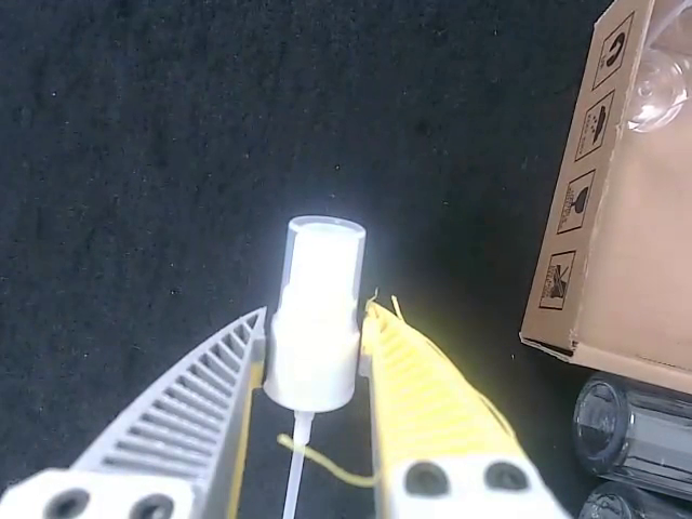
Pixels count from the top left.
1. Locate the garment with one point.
Garment not visible.
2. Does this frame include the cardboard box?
Yes.
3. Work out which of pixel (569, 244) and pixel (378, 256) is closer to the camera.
Pixel (569, 244).
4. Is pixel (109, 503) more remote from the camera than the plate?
No plate in view.
